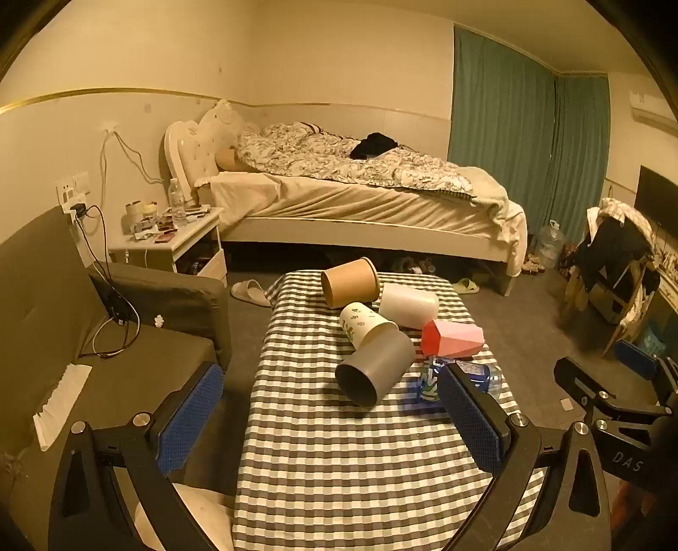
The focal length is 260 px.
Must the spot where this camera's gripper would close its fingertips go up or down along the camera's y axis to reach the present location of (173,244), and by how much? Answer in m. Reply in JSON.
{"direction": "up", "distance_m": 0.203}

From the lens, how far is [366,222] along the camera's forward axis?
1294 millimetres

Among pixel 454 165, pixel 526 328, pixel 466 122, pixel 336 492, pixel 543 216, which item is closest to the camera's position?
pixel 336 492

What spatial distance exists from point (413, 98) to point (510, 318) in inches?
89.16

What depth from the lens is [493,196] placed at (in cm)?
115.2

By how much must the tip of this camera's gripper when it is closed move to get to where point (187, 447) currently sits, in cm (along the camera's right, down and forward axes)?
(-5.2, 2.3, -5.8)

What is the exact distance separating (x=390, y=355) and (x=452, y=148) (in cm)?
286.8

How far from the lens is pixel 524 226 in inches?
47.75

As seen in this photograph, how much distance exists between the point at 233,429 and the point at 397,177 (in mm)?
1324

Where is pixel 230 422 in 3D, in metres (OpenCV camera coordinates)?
(-0.326, 0.436, 0.737)

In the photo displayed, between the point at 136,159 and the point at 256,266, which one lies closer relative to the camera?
the point at 136,159

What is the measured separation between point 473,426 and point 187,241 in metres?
1.10

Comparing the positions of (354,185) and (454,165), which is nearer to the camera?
(354,185)

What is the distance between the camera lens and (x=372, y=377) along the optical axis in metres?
0.29

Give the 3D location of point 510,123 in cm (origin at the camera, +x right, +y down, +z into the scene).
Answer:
(210.0, -193.9, 200.2)

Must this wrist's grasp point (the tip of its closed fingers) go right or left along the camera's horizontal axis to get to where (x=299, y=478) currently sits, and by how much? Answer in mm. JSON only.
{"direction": "left", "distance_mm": 33}

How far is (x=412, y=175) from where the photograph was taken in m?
1.22

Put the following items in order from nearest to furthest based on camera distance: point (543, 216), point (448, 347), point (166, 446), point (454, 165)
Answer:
point (166, 446) → point (448, 347) → point (454, 165) → point (543, 216)

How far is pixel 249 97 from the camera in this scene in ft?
6.64

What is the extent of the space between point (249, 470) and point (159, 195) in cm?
143.0

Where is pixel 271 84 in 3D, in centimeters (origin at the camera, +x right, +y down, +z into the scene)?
(-59.2, -212.3, 202.1)

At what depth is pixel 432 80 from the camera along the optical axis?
1.89m

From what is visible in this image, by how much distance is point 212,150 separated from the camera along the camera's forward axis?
1388 mm

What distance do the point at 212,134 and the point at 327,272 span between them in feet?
5.09

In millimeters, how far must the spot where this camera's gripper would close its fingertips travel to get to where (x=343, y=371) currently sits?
217

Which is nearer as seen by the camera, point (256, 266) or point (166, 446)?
point (166, 446)

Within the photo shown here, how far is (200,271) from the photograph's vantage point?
1.12 metres
